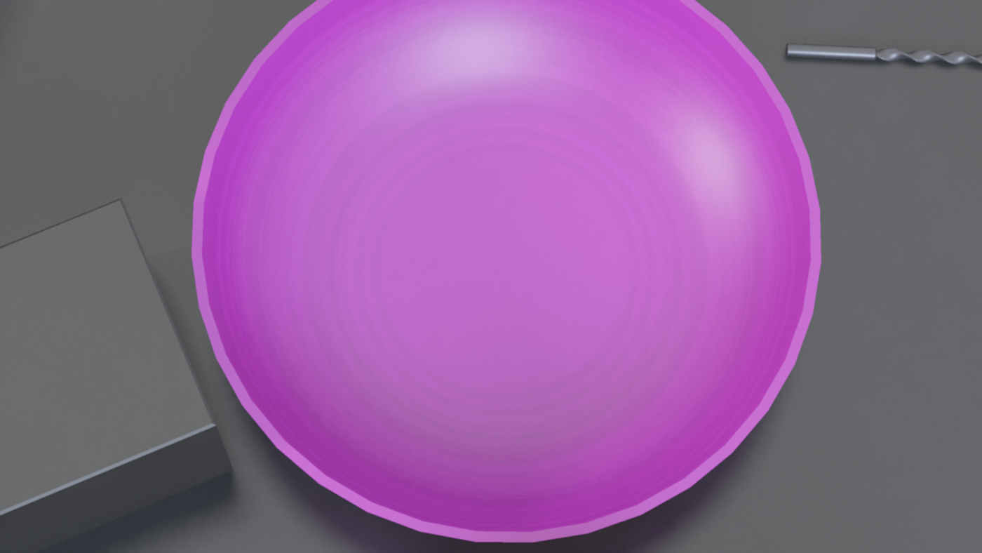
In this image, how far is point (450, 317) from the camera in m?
0.882

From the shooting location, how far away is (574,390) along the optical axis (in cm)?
87.6

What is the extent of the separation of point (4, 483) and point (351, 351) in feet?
0.398

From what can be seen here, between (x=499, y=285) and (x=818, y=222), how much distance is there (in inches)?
4.04

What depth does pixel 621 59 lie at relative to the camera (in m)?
0.890

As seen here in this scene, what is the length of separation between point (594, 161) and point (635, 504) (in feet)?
0.402

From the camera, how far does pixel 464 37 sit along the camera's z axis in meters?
0.892

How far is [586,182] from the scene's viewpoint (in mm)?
894

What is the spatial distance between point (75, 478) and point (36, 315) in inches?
1.94

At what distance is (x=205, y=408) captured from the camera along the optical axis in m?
0.815

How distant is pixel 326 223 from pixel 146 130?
2.61 inches

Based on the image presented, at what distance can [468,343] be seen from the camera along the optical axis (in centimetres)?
88.0

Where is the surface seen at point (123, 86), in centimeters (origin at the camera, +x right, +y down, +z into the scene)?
(-11.6, -6.0, 90.7)

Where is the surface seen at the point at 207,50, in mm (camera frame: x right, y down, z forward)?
(-90, -71, 910)

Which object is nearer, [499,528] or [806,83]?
[499,528]

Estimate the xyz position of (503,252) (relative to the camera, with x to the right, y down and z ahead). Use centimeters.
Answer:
(0.4, -0.7, 88.8)

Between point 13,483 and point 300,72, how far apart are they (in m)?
0.157

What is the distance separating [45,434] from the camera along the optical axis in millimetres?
813

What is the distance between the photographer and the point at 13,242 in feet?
2.719
